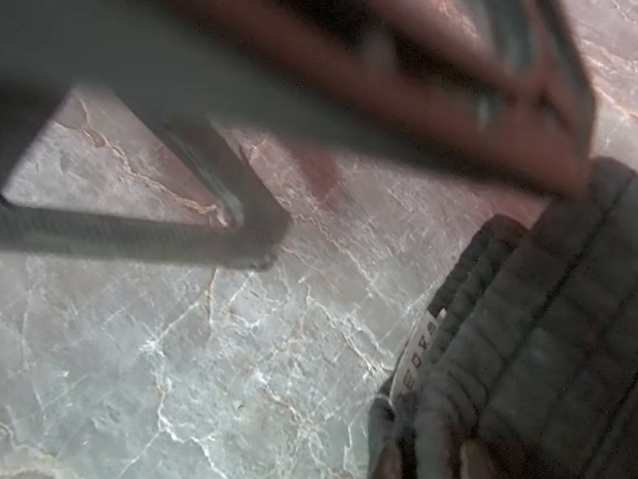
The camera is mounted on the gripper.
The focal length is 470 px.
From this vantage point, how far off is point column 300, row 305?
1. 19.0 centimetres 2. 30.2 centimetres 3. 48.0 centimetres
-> 1
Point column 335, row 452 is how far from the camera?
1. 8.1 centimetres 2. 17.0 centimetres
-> 2
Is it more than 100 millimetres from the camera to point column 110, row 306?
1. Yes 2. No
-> 1
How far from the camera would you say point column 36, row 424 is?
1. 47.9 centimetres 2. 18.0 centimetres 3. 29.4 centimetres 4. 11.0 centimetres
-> 2
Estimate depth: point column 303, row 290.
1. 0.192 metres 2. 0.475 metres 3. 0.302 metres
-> 1
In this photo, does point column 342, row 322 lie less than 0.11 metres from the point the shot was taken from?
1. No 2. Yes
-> 1
